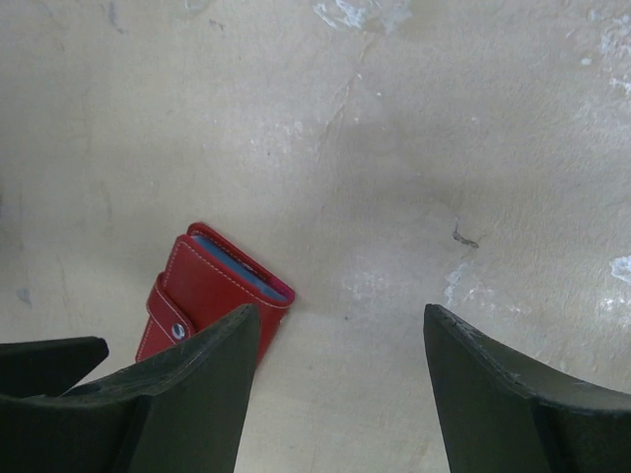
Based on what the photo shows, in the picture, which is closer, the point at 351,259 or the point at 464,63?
the point at 464,63

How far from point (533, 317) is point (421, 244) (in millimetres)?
60

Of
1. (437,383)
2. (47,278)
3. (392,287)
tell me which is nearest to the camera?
(437,383)

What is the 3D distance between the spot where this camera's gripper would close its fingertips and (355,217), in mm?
77

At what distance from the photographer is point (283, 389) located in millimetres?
261

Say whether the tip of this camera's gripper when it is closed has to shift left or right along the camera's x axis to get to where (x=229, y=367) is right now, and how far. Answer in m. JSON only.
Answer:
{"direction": "left", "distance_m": 0.030}

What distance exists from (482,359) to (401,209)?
0.120 metres

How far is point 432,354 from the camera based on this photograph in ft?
0.425

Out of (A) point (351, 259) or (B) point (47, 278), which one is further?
(B) point (47, 278)

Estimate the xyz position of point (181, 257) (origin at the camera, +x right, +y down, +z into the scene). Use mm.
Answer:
(-75, 12, 246)

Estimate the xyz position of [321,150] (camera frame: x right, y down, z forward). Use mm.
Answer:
(3, -43, 213)

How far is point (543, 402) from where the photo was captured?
6.1cm

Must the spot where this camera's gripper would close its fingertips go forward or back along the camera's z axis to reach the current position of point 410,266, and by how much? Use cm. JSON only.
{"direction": "forward", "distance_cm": 5.9}

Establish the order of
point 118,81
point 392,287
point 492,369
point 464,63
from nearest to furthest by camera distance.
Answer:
point 492,369
point 464,63
point 392,287
point 118,81

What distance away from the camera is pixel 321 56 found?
0.201 m

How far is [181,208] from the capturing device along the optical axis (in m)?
0.260

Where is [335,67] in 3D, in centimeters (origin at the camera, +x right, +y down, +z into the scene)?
(1.0, -7.9, 20.0)

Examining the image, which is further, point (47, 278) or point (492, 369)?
point (47, 278)

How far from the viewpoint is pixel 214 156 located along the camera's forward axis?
24.1cm

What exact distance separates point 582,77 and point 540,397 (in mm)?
144

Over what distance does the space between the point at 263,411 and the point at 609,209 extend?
0.733 feet

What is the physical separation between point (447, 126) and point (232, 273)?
0.132 m

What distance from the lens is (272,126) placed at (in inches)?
8.72

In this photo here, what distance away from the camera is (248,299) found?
231mm

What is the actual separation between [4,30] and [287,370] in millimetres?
282

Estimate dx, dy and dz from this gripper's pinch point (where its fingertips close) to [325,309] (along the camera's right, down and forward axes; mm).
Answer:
(-3, 12, 86)

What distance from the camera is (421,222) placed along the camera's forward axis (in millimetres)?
199
